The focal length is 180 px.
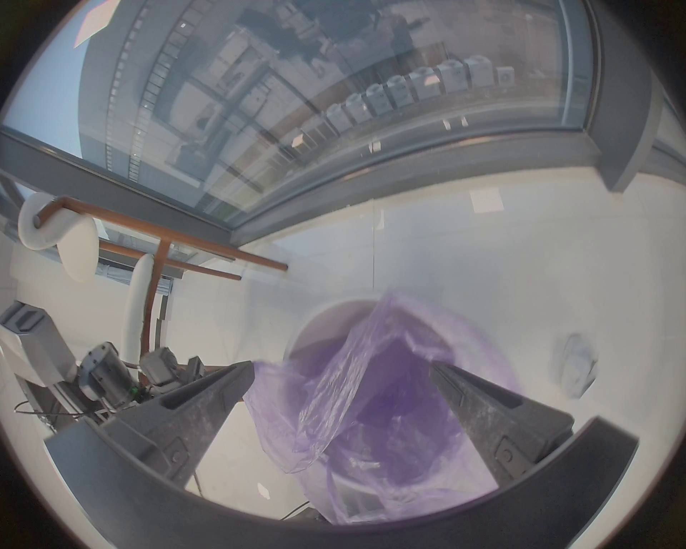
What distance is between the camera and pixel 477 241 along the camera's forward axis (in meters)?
0.316

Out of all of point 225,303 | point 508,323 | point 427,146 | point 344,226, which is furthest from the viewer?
point 225,303

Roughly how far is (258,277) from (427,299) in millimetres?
598

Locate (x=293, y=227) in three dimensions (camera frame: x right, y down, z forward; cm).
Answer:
(-17.4, -17.2, 62.5)

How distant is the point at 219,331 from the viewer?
78.9 cm

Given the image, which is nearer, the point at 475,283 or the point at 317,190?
the point at 475,283

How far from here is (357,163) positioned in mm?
462

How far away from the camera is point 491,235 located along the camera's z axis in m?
0.302

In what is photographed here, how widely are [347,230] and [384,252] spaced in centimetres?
13.1

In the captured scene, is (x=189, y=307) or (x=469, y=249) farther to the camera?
(x=189, y=307)

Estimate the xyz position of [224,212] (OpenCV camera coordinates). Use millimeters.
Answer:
(-560, -305, 754)

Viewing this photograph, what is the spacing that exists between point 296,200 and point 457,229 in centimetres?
48.6

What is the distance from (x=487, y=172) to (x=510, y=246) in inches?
6.82

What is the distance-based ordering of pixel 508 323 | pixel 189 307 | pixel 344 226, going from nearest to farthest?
1. pixel 508 323
2. pixel 344 226
3. pixel 189 307

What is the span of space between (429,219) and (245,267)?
727 millimetres

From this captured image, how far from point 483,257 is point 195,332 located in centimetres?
149.4

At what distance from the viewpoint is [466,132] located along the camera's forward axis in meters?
0.305

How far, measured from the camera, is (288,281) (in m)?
0.583

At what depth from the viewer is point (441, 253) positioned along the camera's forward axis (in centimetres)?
35.2

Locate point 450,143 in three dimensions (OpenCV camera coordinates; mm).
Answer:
(248, -307, 329)

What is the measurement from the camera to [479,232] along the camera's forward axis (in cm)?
31.6

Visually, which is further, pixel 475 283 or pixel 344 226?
pixel 344 226

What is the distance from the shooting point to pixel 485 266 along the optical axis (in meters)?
0.301
